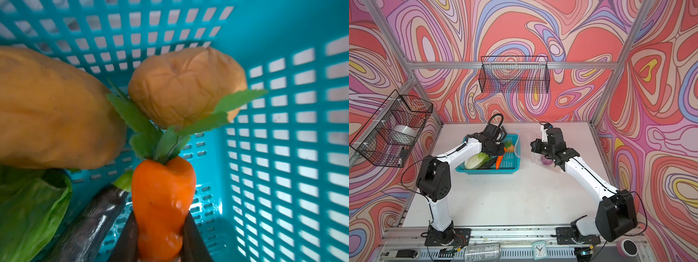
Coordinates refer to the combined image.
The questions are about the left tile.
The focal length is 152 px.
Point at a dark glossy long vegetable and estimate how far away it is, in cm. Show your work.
Location: (90, 225)
Edge pixels: (77, 215), (105, 236)
Size in the image = sqrt((105 - 77)**2 + (236 - 215)**2) = 35 px
True size ~ 3.1 cm
Depth = focal length * true size / size in the image = 152 * 3.1 / 35 = 13.5 cm
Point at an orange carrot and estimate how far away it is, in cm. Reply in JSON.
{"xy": [162, 199], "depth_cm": 7.0}
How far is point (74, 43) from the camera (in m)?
0.101
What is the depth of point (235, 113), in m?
0.093
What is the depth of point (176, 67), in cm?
8.5
